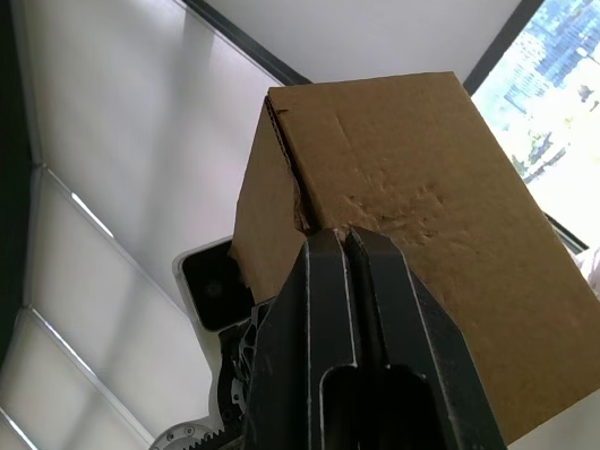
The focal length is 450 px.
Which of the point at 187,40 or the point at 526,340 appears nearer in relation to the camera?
the point at 526,340

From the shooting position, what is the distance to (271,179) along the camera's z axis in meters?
0.130

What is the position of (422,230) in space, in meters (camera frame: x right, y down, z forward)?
(0.033, 0.001, 0.118)

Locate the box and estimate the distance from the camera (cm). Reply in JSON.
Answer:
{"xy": [430, 213], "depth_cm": 12.1}

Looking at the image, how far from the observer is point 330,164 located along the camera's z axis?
12.0 cm

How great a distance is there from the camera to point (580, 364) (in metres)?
0.107

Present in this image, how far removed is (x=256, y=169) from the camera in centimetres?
14.1

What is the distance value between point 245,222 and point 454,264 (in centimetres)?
9.6

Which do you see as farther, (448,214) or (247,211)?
(247,211)

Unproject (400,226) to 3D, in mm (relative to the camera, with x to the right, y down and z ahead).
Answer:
(27, 0, 117)

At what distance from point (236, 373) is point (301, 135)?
0.353ft

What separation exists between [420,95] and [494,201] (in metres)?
0.041

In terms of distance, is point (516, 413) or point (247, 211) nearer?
point (516, 413)

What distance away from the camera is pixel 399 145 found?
128 millimetres

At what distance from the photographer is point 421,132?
0.434ft

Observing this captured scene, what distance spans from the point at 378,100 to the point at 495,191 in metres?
0.045

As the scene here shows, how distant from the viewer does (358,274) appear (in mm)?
79

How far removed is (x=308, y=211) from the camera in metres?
0.116
